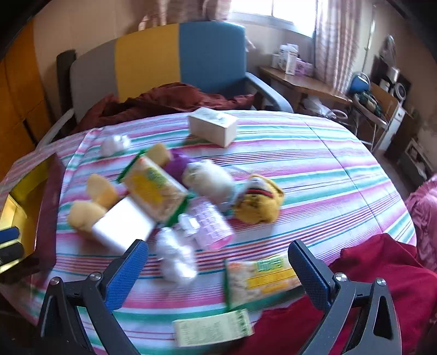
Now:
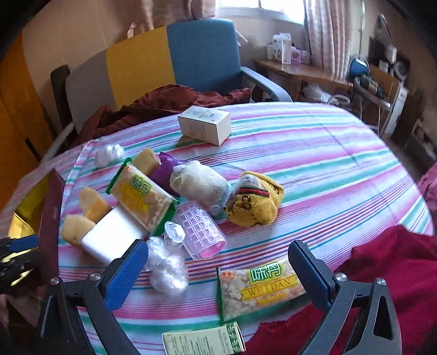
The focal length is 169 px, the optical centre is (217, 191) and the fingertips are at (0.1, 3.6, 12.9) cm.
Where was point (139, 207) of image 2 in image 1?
[153, 198]
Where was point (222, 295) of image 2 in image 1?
[228, 284]
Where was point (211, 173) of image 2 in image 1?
[222, 173]
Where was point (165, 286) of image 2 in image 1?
[176, 275]
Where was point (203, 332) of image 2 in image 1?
[214, 317]
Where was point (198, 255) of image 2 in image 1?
[207, 247]
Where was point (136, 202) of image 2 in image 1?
[150, 193]
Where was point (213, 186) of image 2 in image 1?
[224, 184]
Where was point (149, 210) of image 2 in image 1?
[163, 202]
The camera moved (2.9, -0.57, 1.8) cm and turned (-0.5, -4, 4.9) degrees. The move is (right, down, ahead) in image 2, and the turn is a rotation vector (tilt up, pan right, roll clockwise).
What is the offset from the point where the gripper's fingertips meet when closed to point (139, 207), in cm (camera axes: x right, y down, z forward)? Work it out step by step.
Same point in image 1: (153, 198)
Lens distortion: too large to triangulate
Depth: about 18.8 cm
Right of the camera: about -9.4 cm
Down from the camera: about 2.0 cm
Offset = (right, down, depth) - fingertips = (-9.4, 2.0, 18.8) - (0.1, 3.6, 12.9) = (-9.5, -1.6, 5.9) cm
Between the fingers? no
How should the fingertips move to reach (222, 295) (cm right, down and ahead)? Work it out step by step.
Same point in image 1: (228, 284)
Lens distortion: too large to triangulate
Depth: about 14.6 cm
Right of the camera: about 0.5 cm
Down from the camera: about 10.5 cm
Offset = (right, down, depth) - fingertips = (0.5, 10.5, 14.6) - (0.1, 3.6, 12.9) = (0.4, 6.9, 1.7) cm
Between the fingers? no
